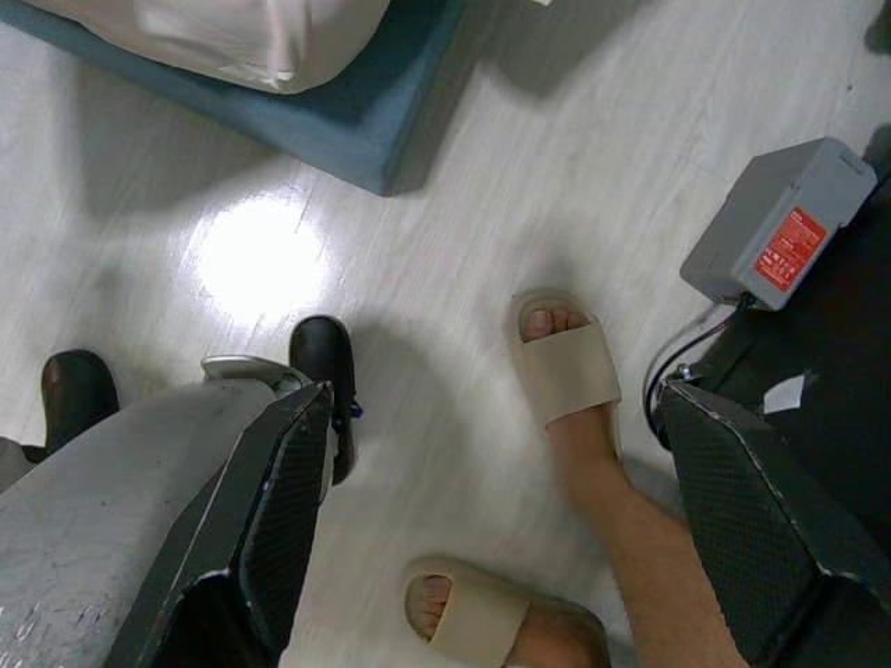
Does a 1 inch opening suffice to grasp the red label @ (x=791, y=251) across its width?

no

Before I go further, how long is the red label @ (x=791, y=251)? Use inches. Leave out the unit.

3.1

